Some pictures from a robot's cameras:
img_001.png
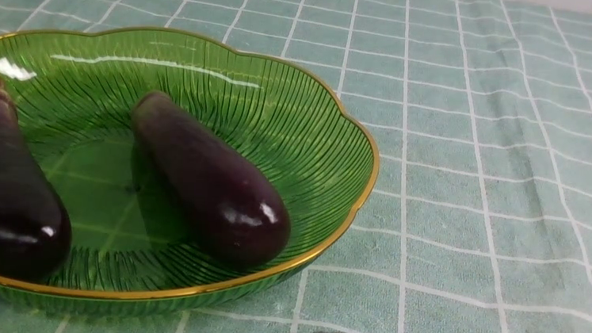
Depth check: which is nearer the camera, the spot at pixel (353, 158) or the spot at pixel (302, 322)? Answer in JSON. {"estimate": "spot at pixel (302, 322)"}
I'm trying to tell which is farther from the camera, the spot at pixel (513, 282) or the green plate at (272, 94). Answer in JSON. {"estimate": "green plate at (272, 94)"}
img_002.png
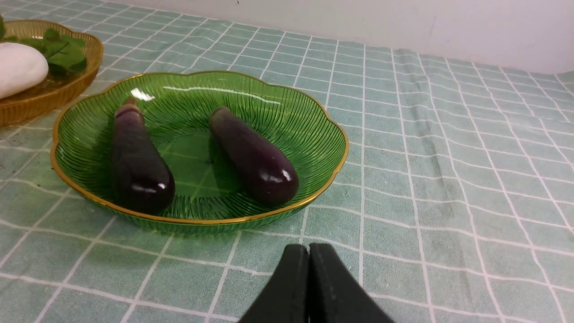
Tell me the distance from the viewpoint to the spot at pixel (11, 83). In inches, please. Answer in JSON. {"estimate_in": 16.1}
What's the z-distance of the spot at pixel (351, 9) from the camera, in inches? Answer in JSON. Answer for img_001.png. {"estimate_in": 26.7}
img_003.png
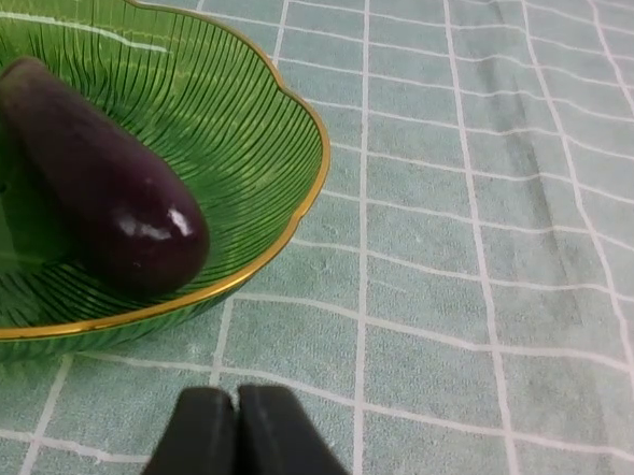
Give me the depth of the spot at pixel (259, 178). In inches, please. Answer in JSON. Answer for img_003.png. {"estimate_in": 15.5}
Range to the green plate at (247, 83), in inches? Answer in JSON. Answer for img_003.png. {"estimate_in": 16.6}
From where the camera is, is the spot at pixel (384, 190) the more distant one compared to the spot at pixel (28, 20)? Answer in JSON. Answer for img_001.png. {"estimate": false}
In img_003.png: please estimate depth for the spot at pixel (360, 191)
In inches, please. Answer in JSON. {"estimate_in": 17.0}
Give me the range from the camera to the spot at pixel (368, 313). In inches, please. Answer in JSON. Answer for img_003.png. {"estimate_in": 14.3}
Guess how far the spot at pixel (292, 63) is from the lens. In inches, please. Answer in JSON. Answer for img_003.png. {"estimate_in": 20.6}
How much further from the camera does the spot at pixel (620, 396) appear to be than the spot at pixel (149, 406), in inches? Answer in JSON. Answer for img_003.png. {"estimate_in": 1.9}
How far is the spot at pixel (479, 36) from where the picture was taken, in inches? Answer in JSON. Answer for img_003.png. {"estimate_in": 23.2}
